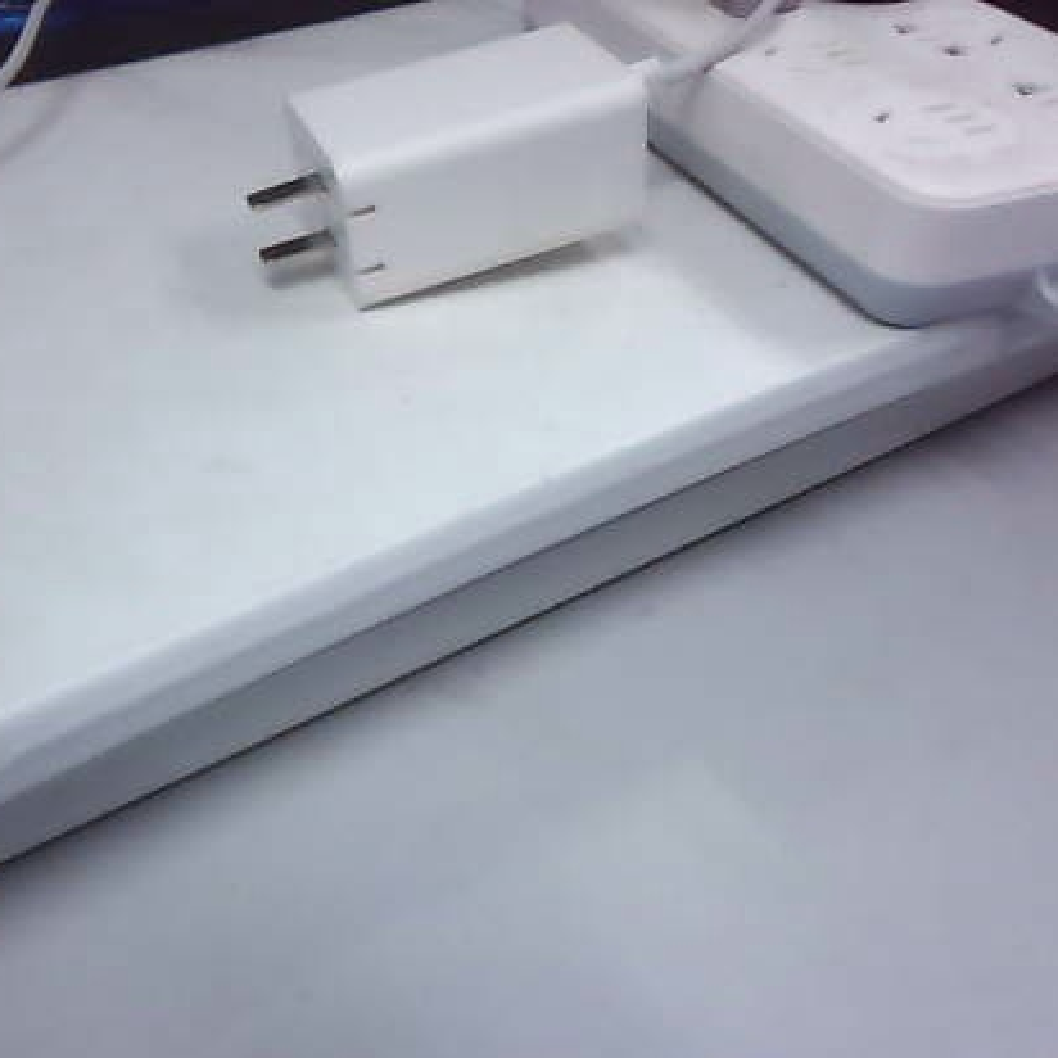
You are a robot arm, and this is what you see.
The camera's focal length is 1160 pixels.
A gripper closing on the charger located at (478, 160) needs an opening of about 4.8 cm.
The distance between the camera and the grey tabletop located at (710, 848) comes out to 20.8 cm.
The length of the charger located at (478, 160) is about 9.2 cm.
